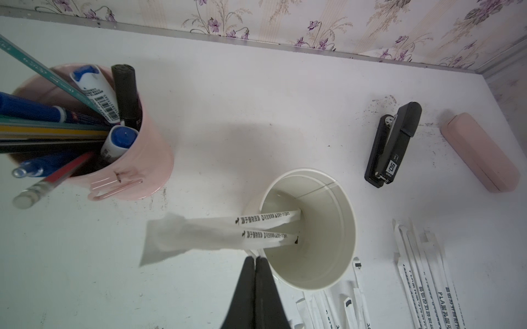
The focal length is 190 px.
1. Sharing only one half of the picture, left or right, which half would mostly leave out the pink cup?
right
2. A gripper heading camera-left to come level with the black stapler halts here. Which error is this, stopped short or overshot?
overshot
3. Is the statement 'the black stapler is to the right of the gripper, as the camera sees it' false or true?
true
4. Which border of the image, left or right, is nearer to the pink cup?
left
5. Assuming identical actual sizes, which would cover fewer pixels: the pink cup or the black stapler?
the black stapler
